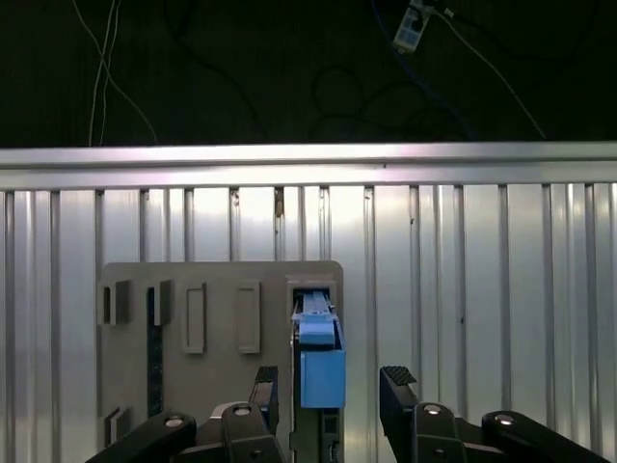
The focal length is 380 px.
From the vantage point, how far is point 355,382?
1.103 feet

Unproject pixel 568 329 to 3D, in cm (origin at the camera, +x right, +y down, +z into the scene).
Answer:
(23.4, 8.3, 33.7)

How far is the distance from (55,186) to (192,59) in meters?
0.985

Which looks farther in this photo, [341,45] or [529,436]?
[341,45]

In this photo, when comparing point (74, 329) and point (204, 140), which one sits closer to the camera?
point (74, 329)

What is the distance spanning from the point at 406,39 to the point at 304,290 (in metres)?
1.125

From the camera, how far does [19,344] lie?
33.5cm

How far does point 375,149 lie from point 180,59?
106.0 centimetres

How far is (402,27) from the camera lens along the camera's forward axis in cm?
116.5

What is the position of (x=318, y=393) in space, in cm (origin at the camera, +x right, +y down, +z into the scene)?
(0.6, 7.3, 17.7)

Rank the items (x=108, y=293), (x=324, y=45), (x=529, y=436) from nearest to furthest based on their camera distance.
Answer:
(x=529, y=436)
(x=108, y=293)
(x=324, y=45)

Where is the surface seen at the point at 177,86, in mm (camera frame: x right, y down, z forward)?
(-396, -461, 1176)

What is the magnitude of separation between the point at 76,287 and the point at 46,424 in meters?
0.123

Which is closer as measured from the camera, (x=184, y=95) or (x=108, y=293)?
(x=108, y=293)

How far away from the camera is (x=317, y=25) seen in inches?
46.25

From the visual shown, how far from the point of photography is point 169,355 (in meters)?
0.328

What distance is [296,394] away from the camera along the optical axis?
0.591ft

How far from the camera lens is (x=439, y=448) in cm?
9.3

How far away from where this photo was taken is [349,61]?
1.175 meters

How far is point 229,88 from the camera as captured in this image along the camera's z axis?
117.4 centimetres

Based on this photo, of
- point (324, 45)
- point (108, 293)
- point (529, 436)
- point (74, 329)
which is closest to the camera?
point (529, 436)

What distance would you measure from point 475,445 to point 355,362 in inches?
9.22

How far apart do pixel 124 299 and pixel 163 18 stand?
1161 mm
